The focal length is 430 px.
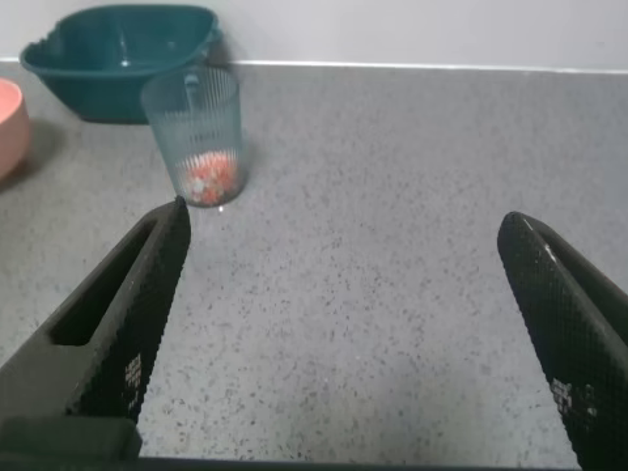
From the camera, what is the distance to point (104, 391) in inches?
2.85

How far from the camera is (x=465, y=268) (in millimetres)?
365

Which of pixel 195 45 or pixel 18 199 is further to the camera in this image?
pixel 195 45

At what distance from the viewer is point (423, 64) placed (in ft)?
2.098

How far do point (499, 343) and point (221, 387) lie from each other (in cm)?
20.3

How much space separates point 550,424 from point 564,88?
50.4 cm

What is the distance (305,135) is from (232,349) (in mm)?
289

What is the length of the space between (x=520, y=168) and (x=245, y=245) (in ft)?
1.019

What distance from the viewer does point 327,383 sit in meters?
0.291

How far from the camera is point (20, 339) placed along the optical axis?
1.027 feet

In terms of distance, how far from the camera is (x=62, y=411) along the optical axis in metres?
0.063

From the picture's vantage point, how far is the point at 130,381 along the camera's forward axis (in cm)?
8.2

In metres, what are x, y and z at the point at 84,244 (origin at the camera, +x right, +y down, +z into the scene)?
(-0.209, 0.008, 0.382)

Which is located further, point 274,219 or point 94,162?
point 94,162

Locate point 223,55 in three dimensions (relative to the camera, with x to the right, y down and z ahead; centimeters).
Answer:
(-13.8, -27.2, 64.2)

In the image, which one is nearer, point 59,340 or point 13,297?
point 59,340

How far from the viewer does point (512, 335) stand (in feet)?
1.044

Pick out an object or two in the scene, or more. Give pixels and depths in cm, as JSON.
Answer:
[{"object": "cup", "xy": [195, 135], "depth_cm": 35.1}, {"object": "basin", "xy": [122, 59], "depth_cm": 60.1}]
